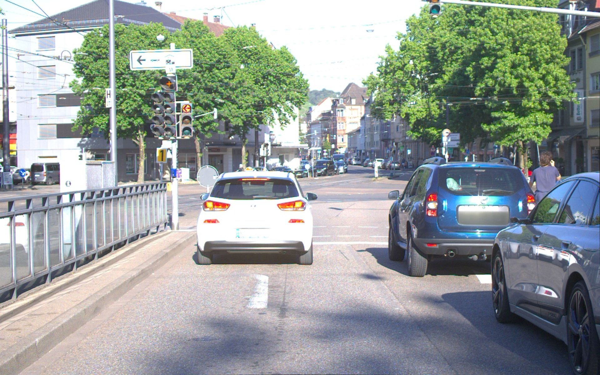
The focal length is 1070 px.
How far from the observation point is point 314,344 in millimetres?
9227

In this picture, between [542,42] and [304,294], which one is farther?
[542,42]

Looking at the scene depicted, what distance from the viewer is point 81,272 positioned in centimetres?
1314

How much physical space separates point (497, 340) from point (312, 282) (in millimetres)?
5017

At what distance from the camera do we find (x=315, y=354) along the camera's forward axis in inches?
343

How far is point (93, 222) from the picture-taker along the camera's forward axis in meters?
13.9

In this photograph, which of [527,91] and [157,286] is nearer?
[157,286]

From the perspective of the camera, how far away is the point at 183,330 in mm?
10126

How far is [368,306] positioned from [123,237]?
549 centimetres

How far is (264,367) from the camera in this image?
8148mm

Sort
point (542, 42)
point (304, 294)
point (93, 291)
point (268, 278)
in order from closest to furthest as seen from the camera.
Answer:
point (93, 291)
point (304, 294)
point (268, 278)
point (542, 42)

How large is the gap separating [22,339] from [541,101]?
67347 mm

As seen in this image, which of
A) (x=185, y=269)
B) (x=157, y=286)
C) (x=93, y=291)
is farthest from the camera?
(x=185, y=269)

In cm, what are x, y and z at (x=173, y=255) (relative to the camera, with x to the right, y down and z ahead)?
(-199, 114, 1720)

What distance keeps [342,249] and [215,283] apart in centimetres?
619

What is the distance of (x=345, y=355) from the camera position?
344 inches

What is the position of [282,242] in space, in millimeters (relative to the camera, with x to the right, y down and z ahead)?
(-237, 878, 15963)

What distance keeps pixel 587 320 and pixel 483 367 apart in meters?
0.90

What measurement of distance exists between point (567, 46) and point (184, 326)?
66085mm

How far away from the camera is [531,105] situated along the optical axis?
73288 mm

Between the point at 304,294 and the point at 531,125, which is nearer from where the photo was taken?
the point at 304,294

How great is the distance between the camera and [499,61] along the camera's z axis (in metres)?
74.0

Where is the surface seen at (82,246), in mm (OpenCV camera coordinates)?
(-2653, 768, 13163)
